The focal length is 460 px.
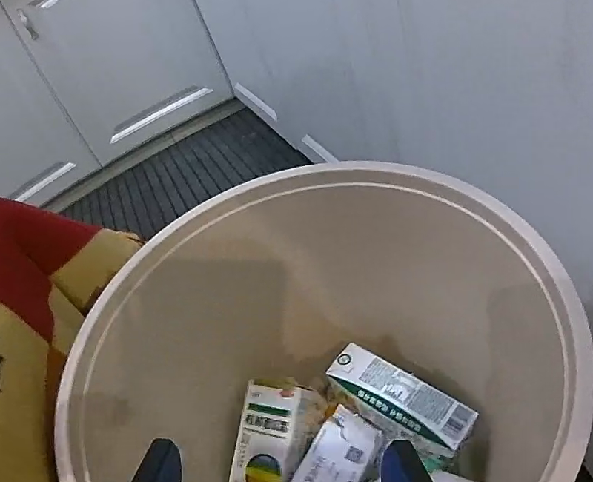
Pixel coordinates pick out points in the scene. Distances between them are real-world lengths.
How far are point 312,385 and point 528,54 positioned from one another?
334 millimetres

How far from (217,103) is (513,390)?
1.30 metres

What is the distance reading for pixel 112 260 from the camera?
403 millimetres

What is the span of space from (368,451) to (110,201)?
1154 mm

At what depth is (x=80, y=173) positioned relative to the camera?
1304 mm

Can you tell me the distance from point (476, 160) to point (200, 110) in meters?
1.09

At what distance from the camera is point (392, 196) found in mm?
276

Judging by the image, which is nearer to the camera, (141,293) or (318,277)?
(141,293)

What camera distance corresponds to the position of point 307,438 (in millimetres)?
338

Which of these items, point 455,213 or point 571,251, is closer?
point 455,213

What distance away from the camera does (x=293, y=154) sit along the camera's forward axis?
1.14 metres

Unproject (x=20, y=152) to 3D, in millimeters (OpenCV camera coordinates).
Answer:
(-805, -304, 1173)

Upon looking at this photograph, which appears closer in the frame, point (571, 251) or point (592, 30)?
point (592, 30)

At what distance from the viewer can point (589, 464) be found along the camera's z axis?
41.1 cm

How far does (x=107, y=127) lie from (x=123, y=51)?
0.795 ft

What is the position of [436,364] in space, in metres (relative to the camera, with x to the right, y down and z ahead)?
(0.111, 0.093, 0.337)

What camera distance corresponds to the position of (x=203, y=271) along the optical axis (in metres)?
0.30

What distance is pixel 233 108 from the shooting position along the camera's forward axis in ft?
4.63

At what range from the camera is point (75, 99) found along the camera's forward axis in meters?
1.17

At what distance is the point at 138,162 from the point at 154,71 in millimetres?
298

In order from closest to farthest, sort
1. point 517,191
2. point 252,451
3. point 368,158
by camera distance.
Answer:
point 252,451
point 517,191
point 368,158

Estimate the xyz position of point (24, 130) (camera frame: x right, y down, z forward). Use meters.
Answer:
(-0.773, -0.362, 1.144)

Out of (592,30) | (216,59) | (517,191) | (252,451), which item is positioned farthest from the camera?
(216,59)
